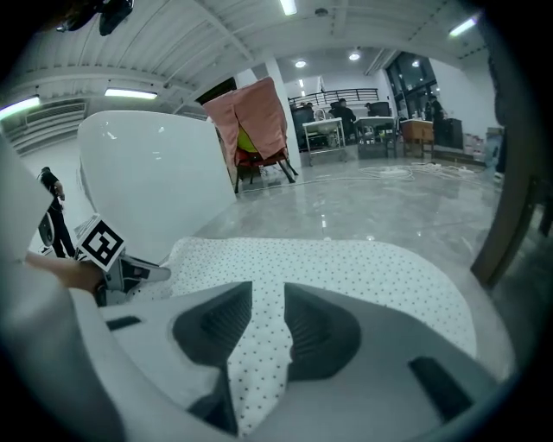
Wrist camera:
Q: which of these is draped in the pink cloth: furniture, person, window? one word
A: Furniture
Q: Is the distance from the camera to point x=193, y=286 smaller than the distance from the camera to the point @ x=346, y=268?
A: no
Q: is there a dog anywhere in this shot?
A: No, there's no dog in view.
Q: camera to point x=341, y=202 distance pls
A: 0.482m
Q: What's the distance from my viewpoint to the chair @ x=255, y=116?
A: 0.835m
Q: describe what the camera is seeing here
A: A gripper's two dark-padded fingers point over a white dotted surface, with a shiny grey floor, a pink cloth draped over some furniture, and people and desks in the background of a large bright room.
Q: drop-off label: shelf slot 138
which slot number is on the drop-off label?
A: Slot 138
